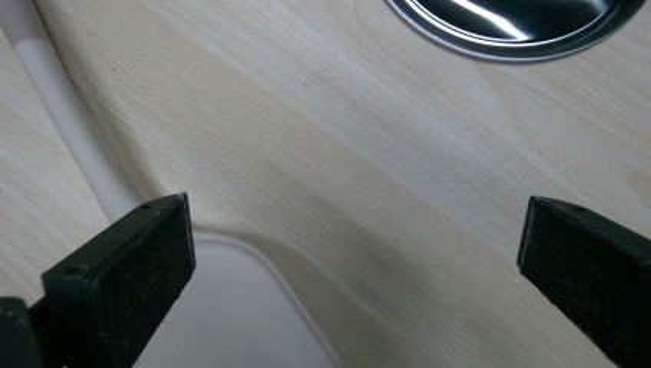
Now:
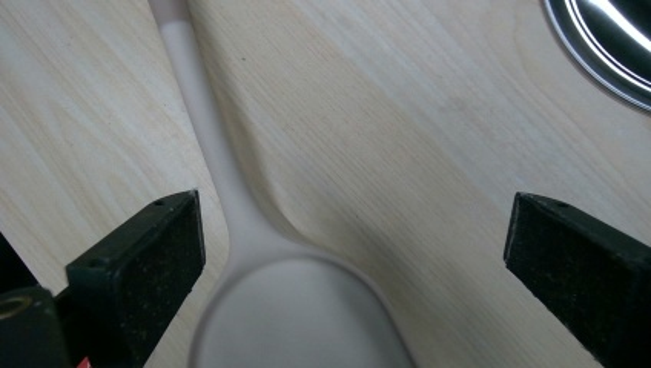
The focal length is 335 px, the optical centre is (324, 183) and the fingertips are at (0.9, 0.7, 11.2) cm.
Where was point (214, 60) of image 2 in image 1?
[84, 75]
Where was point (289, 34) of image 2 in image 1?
[154, 40]
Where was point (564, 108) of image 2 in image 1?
[408, 65]
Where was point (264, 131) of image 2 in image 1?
[144, 133]
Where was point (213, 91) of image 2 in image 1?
[86, 104]
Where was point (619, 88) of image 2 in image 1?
[448, 41]
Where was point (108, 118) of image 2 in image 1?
out of view
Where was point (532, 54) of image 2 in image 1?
[372, 24]
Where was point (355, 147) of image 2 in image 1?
[232, 133]
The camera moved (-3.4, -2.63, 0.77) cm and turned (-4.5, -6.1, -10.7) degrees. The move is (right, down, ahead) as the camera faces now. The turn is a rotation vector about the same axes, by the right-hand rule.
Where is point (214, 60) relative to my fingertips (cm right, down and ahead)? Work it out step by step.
In image 1: (84, 75)
Lens distortion: small
Corrected for the turn = (84, 75) rotated by (4.5, 6.1, 10.7) degrees = (153, 15)
Shift in x = 153 − 214 = -61 px
Pixels from centre = 153 − 324 = -171 px
Depth = (focal length × move right − pixels from centre × move ahead) ÷ shift = (335 × (-3.4) − (-171) × 0.77) ÷ (-61) = (-1139 − (-131.67)) ÷ (-61) = -1007.33 ÷ (-61) = 16.5 cm
Right of the camera = (x − centre x) × depth ÷ focal length = (214 − 324) × 16.5 ÷ 335 = -5.4 cm
Down from the camera = (y − centre y) × depth ÷ focal length = (60 − 183) × 16.5 ÷ 335 = -6.1 cm
Offset = (right, down, depth) − fingertips = (-5.4, -6.1, 16.5) − (0.9, 0.7, 11.2) = (-6.3, -6.8, 5.3) cm
Between the fingers? no
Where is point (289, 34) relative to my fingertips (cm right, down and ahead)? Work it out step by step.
In image 1: (154, 40)
Lens distortion: small
Corrected for the turn = (154, 40) rotated by (4.5, 6.1, 10.7) degrees = (222, -11)
Shift in x = 222 − 289 = -67 px
Pixels from centre = 222 − 324 = -102 px
Depth = (focal length × move right − pixels from centre × move ahead) ÷ shift = (335 × (-3.4) − (-102) × 0.77) ÷ (-67) = (-1139 − (-78.54)) ÷ (-67) = -1060.46 ÷ (-67) = 15.8 cm
Right of the camera = (x − centre x) × depth ÷ focal length = (289 − 324) × 15.8 ÷ 335 = -1.7 cm
Down from the camera = (y − centre y) × depth ÷ focal length = (34 − 183) × 15.8 ÷ 335 = -7.0 cm
Offset = (right, down, depth) − fingertips = (-1.7, -7.0, 15.8) − (0.9, 0.7, 11.2) = (-2.6, -7.7, 4.6) cm
Between the fingers? no
